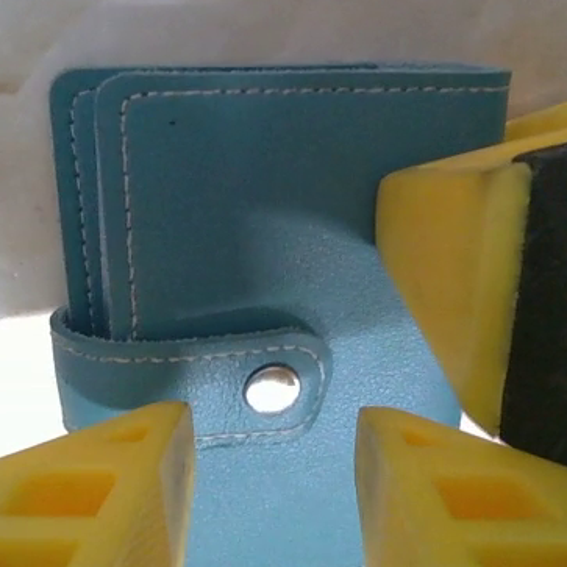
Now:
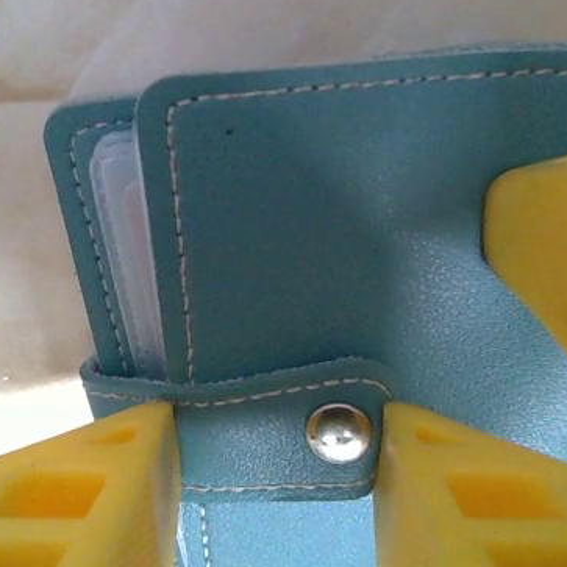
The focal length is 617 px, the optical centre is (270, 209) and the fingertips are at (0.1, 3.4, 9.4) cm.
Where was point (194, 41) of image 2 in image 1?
[134, 47]
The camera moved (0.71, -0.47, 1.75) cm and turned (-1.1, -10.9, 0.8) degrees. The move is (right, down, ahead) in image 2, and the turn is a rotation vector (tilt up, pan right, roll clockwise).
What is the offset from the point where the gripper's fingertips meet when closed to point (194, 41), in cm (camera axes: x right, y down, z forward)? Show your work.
Same point in image 1: (134, 47)
Lens distortion: small
Without the rotation = (134, 47) rotated by (1.1, 10.9, -0.8) degrees = (251, 39)
Parallax in x = 251 - 194 = 57 px
Pixels from centre = 251 - 270 = -19 px
Depth = (focal length * move right - pixels from centre * move ahead) / parallax = (617 * 0.71 - (-19) * 1.75) / 57 = (438.07 - (-33.25)) / 57 = 471.32 / 57 = 8.3 cm
Right of the camera = (x - centre x) * depth / focal length = (194 - 270) * 8.3 / 617 = -1.0 cm
Down from the camera = (y - centre y) * depth / focal length = (41 - 209) * 8.3 / 617 = -2.3 cm
Offset = (right, down, depth) - fingertips = (-1.0, -2.3, 8.3) - (0.1, 3.4, 9.4) = (-1.1, -5.7, -1.1) cm
Would closing now pinch that exact spot? no
